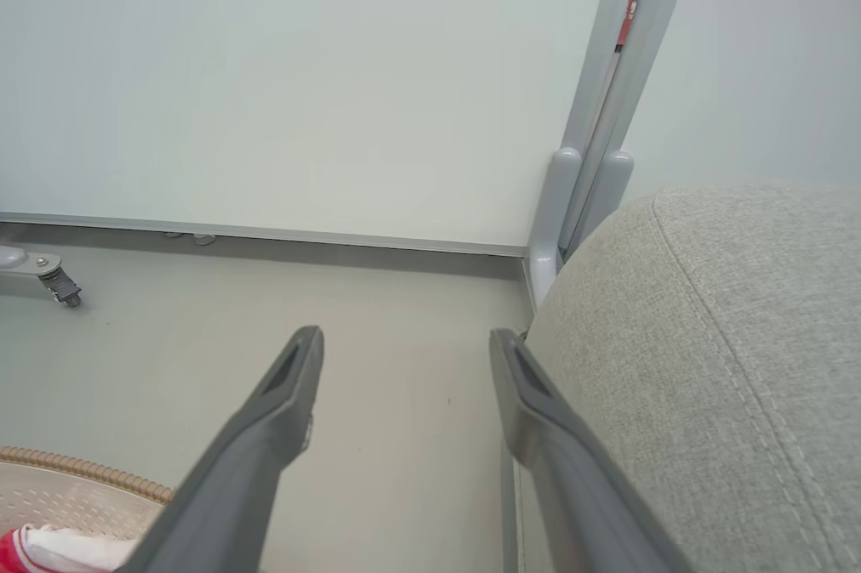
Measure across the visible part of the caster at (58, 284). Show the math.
Physical size ≈ 6.1 cm
Opposite edges: (48, 273), (77, 304)
Apparent size = √((77 − 48)² + (304 − 273)²) = 42 px
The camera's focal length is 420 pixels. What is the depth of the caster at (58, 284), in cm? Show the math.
Distance = focal length × physical size / apparent size = 420 × 6.1 / 42 = 61.0 cm
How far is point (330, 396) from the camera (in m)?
0.53
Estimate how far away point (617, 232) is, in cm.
27.4
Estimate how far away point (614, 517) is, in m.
0.06
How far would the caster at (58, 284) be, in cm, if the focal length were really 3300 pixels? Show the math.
Distance = focal length × physical size / apparent size = 3300 × 6.1 / 42 = 479.3 cm
